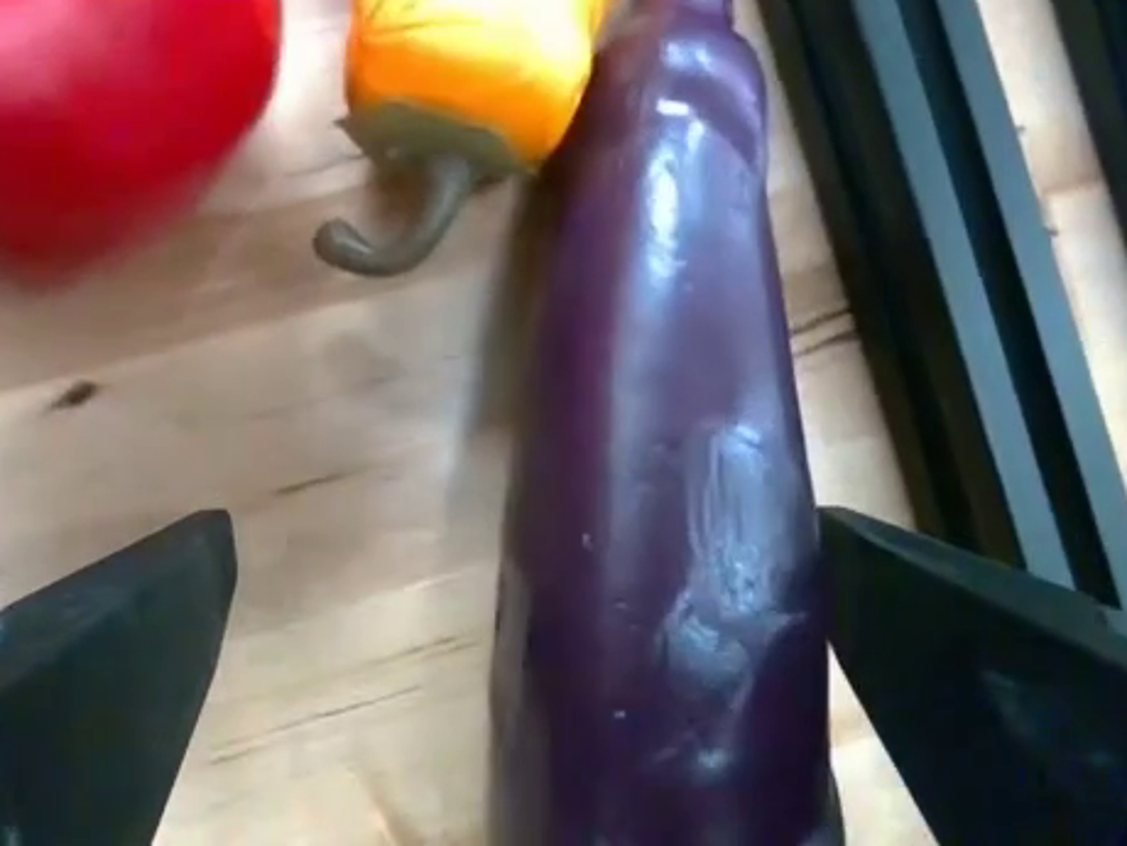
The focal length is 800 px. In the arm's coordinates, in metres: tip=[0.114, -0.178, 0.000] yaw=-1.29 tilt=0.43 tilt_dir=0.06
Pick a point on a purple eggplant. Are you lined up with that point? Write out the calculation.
Purple eggplant: pixel (665, 454)
Where the gripper would land: (536, 541)
Gap right in the picture: about 0.011 m
Gap up in the picture: about 0.012 m
Picture right, in the arm's axes = (cos(yaw), sin(yaw)) = (cos(-1.29), sin(-1.29)) = (0.277, -0.961)
Picture up, in the arm's axes = (-sin(yaw), cos(yaw)) = (0.961, 0.277)
Move = gap right * picture right + gap up * picture up = 0.011 * (0.277, -0.961) + 0.012 * (0.961, 0.277) = (0.015, -0.007) m
New position = tip + move = (0.114, -0.178) + (0.015, -0.007) = (0.129, -0.185) m
Distance to move = sqrt(0.015^2 + (-0.007)^2) = 0.017 m
Lined up (within 0.02 m)? 0.017 < 0.02, so yes
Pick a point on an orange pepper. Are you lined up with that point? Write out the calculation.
Orange pepper: pixel (469, 52)
Where the gripper would land: (536, 541)
Gap right in the picture: about -0.012 m
Gap up in the picture: about 0.060 m
Picture right, in the arm's axes = (cos(yaw), sin(yaw)) = (cos(-1.29), sin(-1.29)) = (0.277, -0.961)
Picture up, in the arm's axes = (-sin(yaw), cos(yaw)) = (0.961, 0.277)
Move = gap right * picture right + gap up * picture up = -0.012 * (0.277, -0.961) + 0.060 * (0.961, 0.277) = (0.054, 0.028) m
New position = tip + move = (0.114, -0.178) + (0.054, 0.028) = (0.168, -0.150) m
Distance to move = sqrt(0.054^2 + 0.028^2) = 0.061 m
Lined up (within 0.02 m)? 0.061 >= 0.02, so no
